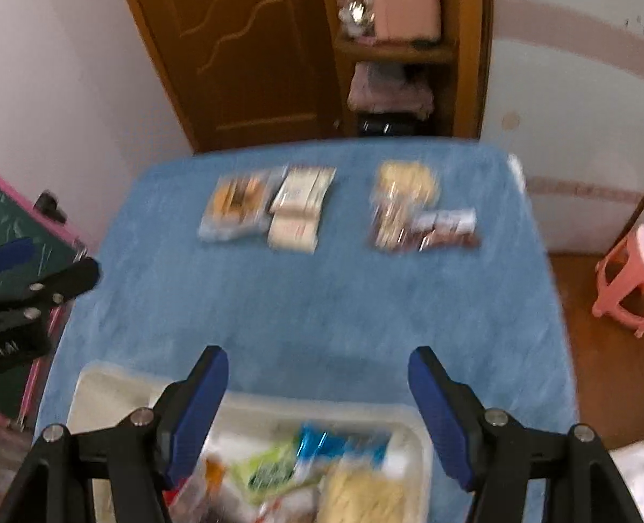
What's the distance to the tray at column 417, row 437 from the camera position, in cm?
Approximately 19.5 centimeters.
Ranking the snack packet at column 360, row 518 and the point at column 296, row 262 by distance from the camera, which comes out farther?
It's the point at column 296, row 262.
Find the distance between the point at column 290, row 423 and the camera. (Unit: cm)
Looks like 23.9 centimeters.
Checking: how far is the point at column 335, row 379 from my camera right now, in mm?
About 299 millimeters.
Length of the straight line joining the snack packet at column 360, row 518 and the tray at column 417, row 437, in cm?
Somewhere around 7.5 centimeters.
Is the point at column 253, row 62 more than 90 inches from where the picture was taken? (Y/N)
N
